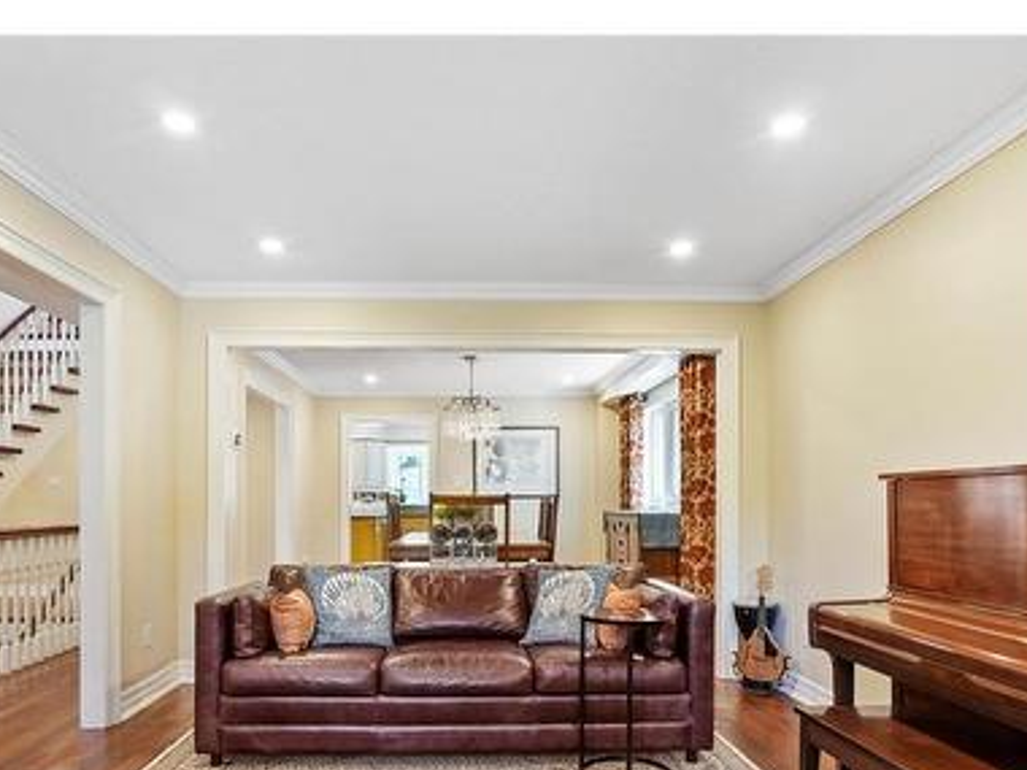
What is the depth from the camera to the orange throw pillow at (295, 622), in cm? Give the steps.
Edges: (293, 589), (293, 654)
Real size across the line of sight ≈ 32.0 cm
Apparent size = 654 − 589 = 65 px
Focal length ≈ 700 px
Distance = focal length × real size ÷ apparent size = 700 × 32.0 ÷ 65 = 344.6 cm
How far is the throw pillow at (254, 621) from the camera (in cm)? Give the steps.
Edges: (252, 594), (251, 657)
Real size across the line of sight ≈ 30.0 cm
Apparent size = √((252 − 251)² + (657 − 594)²) = 63 px
Distance = focal length × real size ÷ apparent size = 700 × 30.0 ÷ 63 = 333.3 cm
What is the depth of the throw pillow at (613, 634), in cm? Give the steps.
Edges: (628, 587), (609, 653)
Real size across the line of sight ≈ 33.4 cm
Apparent size = √((628 − 609)² + (653 − 587)²) = 69 px
Distance = focal length × real size ÷ apparent size = 700 × 33.4 ÷ 69 = 338.8 cm
